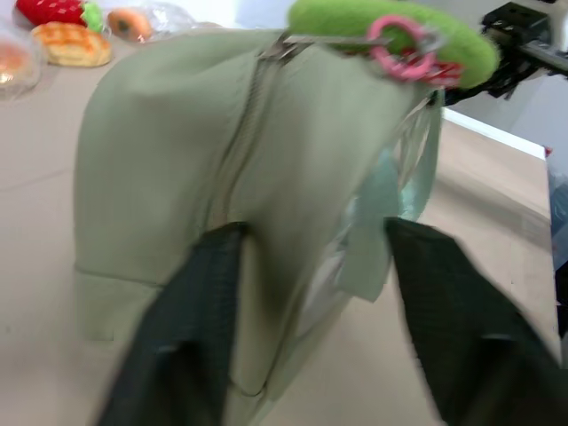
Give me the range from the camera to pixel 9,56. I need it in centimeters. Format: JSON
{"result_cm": 35.4}
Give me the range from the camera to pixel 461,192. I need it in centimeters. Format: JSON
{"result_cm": 43.6}
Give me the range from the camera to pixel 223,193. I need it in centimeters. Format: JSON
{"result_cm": 10.4}
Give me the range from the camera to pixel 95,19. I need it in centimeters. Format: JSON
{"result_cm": 51.3}
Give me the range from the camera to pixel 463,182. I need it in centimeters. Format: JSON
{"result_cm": 46.1}
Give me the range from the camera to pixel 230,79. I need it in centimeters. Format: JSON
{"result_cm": 9.8}
